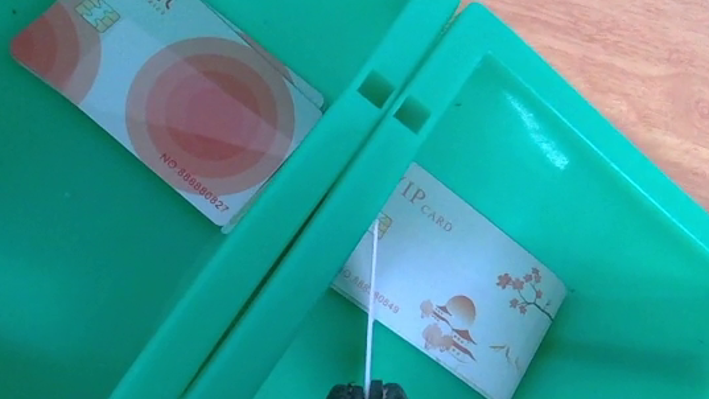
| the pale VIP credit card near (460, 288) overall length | 0.078 metres |
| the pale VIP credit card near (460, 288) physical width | 0.055 metres |
